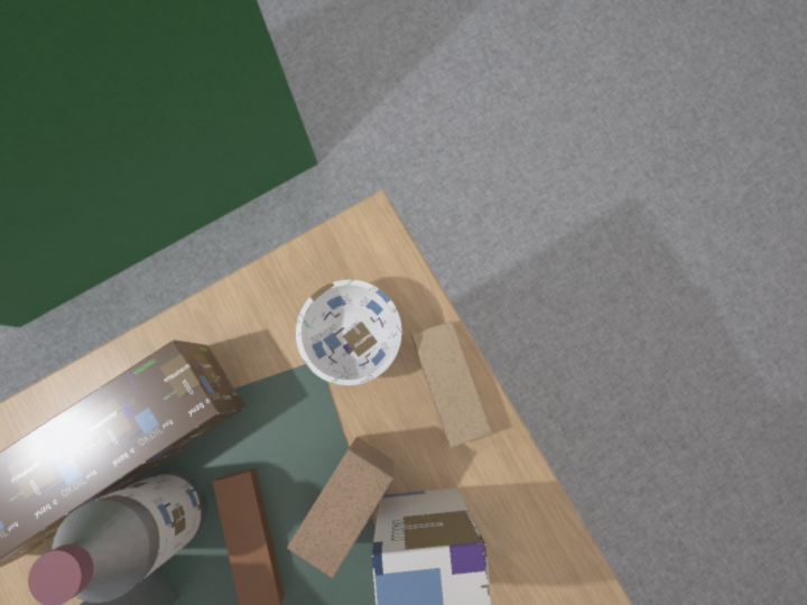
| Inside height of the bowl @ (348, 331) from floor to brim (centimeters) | 3.9 |
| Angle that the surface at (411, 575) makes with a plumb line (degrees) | 90 |
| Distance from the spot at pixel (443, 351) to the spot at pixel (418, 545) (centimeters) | 17.6 |
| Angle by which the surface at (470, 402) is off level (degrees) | 0 |
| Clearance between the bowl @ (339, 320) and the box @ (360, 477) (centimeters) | 4.5 |
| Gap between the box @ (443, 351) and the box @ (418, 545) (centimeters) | 3.7 |
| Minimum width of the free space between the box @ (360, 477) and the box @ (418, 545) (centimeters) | 0.5 |
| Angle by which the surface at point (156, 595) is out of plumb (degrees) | 0 |
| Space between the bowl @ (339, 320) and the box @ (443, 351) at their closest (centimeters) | 1.2 |
